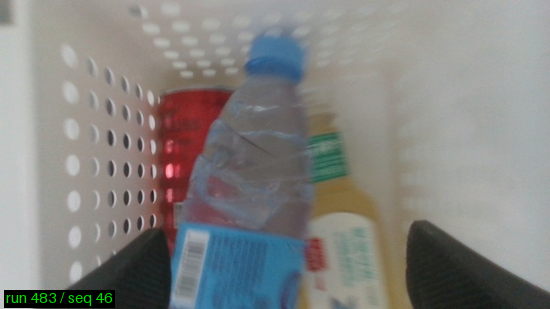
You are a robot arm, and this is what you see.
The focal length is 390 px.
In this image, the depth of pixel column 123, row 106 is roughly 0.228 metres.
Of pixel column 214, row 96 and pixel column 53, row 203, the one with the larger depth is pixel column 214, row 96.
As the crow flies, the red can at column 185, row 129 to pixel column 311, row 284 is 0.132 metres.
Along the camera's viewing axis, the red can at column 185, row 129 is 0.262 metres out.
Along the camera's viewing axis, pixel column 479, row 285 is 0.080 metres out.
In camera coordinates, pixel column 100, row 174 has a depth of 0.203 metres.
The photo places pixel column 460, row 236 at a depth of 0.279 metres.
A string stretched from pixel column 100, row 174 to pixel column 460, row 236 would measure 0.239 metres.
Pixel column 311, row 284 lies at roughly 0.249 metres from the camera.
